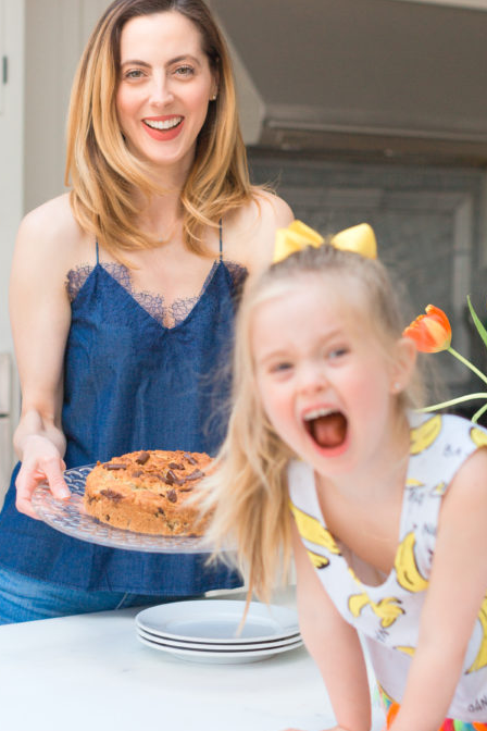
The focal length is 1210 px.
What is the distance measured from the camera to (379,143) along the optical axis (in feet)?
11.4

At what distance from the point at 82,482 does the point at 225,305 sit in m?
0.26

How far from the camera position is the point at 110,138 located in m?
1.29

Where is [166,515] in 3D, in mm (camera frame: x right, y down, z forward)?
(-71, 138, 1130)

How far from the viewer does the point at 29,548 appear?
4.34ft

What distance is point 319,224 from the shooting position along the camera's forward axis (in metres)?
3.86

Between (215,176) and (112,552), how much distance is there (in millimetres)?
432

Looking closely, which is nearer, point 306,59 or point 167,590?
point 167,590

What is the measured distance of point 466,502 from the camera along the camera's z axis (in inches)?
28.4

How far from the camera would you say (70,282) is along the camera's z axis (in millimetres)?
1350

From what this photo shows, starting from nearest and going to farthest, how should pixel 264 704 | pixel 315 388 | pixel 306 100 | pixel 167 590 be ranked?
1. pixel 315 388
2. pixel 264 704
3. pixel 167 590
4. pixel 306 100

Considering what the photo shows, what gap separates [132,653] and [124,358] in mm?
356

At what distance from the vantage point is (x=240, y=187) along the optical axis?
140 cm

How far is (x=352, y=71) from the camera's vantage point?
344cm

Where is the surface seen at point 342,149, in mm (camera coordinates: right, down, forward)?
(286, -619, 3452)

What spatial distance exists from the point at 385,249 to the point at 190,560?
9.77ft

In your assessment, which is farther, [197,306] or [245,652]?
[197,306]

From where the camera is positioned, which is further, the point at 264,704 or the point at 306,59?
the point at 306,59

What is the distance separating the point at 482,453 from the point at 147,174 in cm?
69

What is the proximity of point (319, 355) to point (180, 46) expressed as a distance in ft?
2.28

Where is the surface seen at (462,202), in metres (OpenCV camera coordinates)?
(0.77, -0.57, 4.26)

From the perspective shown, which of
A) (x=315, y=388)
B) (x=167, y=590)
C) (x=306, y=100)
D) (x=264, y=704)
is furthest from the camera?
(x=306, y=100)

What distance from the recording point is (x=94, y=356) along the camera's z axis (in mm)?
1354
